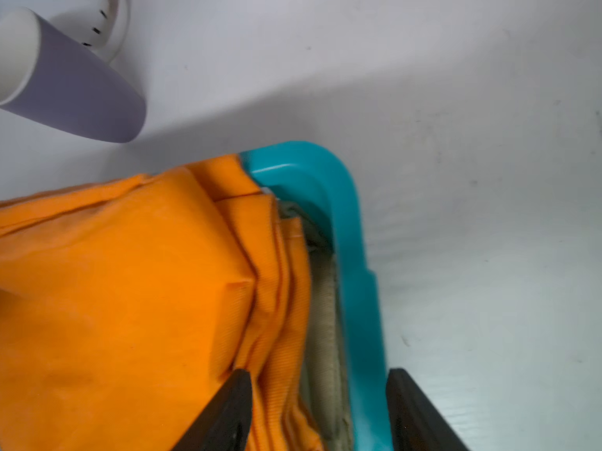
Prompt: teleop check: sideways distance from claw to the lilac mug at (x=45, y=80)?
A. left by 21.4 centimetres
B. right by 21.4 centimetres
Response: A.

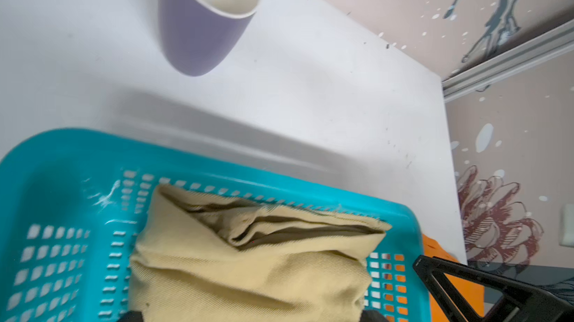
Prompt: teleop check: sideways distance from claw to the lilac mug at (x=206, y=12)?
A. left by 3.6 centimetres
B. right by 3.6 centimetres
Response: A.

